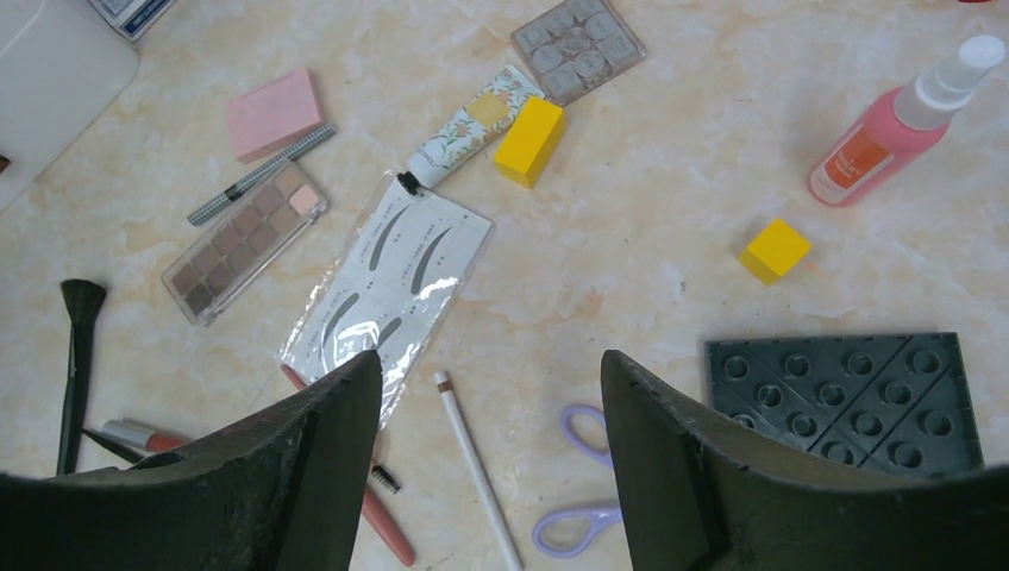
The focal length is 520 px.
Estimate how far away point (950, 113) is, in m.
0.212
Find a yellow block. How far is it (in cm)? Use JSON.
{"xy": [531, 142], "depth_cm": 32.5}
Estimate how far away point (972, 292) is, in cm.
28.4
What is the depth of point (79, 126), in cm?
42.4
